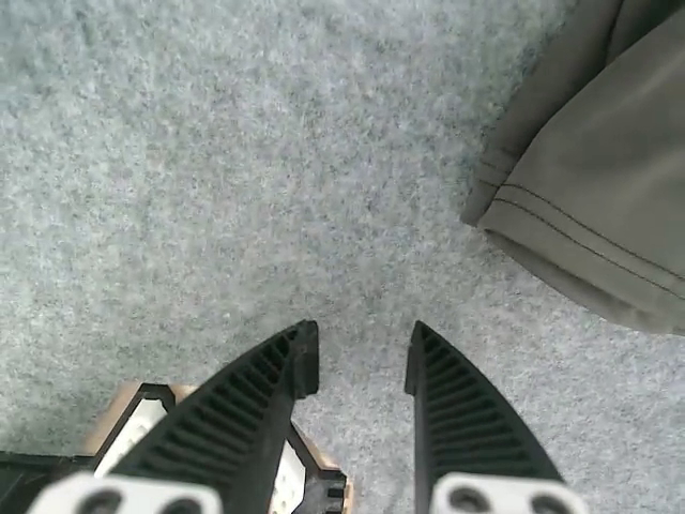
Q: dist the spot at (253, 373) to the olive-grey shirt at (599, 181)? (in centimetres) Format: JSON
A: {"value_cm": 15.5}
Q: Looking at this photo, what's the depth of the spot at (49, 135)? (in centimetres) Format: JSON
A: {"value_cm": 20.7}
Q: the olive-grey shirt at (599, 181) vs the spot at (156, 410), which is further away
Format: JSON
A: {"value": "spot at (156, 410)"}
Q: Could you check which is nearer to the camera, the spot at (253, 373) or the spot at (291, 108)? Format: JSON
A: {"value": "spot at (253, 373)"}
